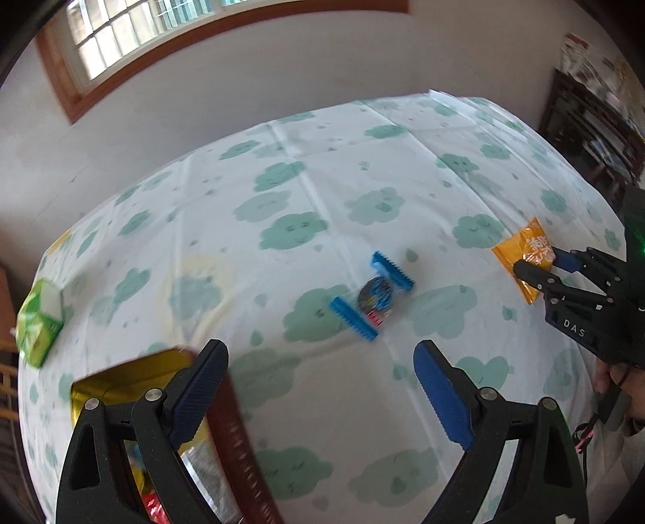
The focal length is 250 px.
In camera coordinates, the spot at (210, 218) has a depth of 10.6 in.
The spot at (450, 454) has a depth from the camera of 4.9 in.
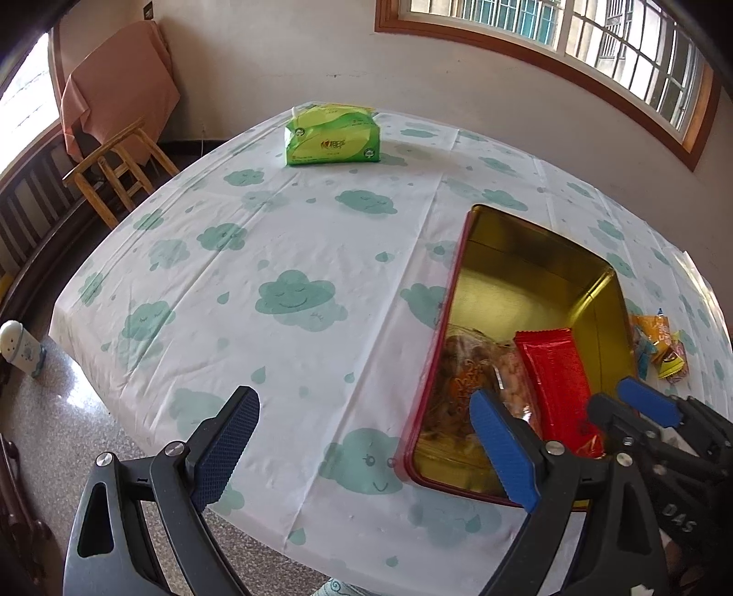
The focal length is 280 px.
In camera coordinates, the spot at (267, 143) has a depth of 16.1 in.
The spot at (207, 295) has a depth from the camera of 8.9 in.
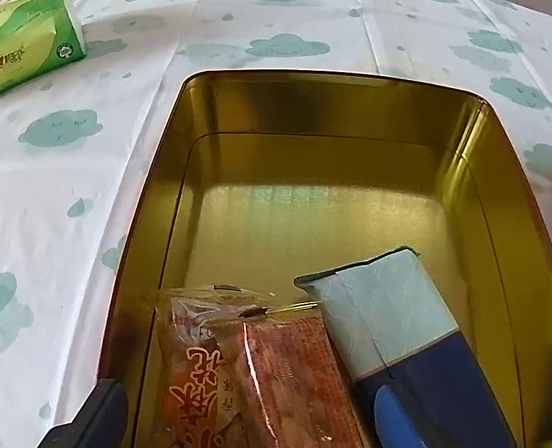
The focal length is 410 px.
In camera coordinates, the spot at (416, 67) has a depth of 12.5 in.
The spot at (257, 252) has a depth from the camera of 8.1 in.
